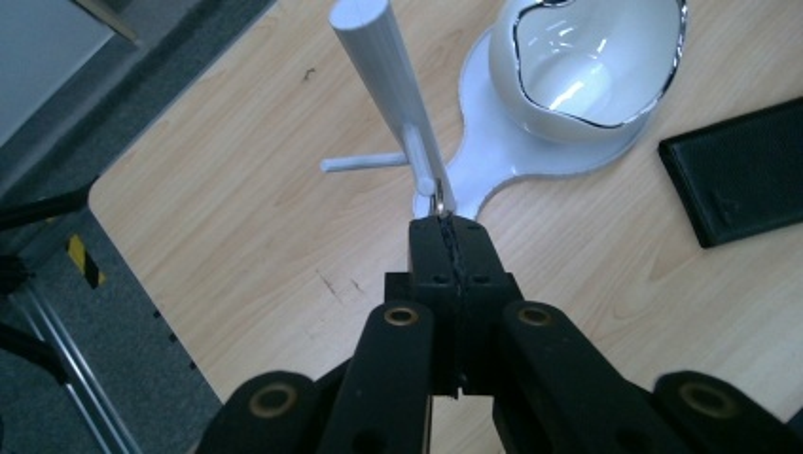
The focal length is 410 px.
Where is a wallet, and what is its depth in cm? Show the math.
Position in the image: (731, 161)
Edges: (728, 119), (762, 232)
Apparent size = sqrt((762 - 728)^2 + (232 - 119)^2) = 118 px
Physical size: about 9.2 cm
Depth = focal length * physical size / apparent size = 410 * 9.2 / 118 = 32.0 cm
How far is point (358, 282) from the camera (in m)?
0.379
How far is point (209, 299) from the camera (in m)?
0.406
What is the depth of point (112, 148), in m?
1.231
